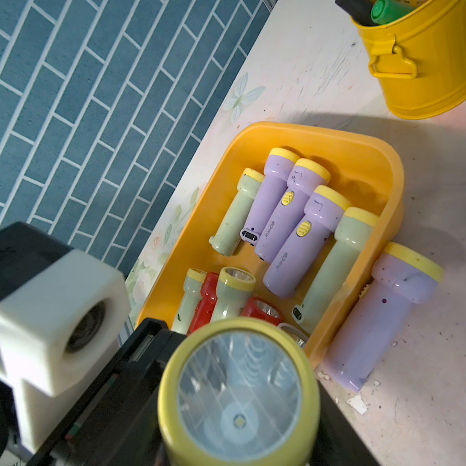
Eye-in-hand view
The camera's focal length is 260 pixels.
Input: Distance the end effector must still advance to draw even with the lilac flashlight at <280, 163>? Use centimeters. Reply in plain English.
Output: The forward distance from the fingertips along the approach axis to the lilac flashlight at <280, 163> is 27.3 centimetres.
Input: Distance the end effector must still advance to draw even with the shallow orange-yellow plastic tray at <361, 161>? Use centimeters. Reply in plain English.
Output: The forward distance from the fingertips along the approach axis to the shallow orange-yellow plastic tray at <361, 161> is 20.6 centimetres.
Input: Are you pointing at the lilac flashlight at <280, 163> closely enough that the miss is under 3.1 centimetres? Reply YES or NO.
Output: NO
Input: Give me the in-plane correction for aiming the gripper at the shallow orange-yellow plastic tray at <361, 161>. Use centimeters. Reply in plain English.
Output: Depth aside, aligning with the shallow orange-yellow plastic tray at <361, 161> needs a move of 12.6 centimetres to the right and 3.5 centimetres up.
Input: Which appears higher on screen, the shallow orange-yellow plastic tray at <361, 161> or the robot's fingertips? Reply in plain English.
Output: The shallow orange-yellow plastic tray at <361, 161> is higher in the camera image.
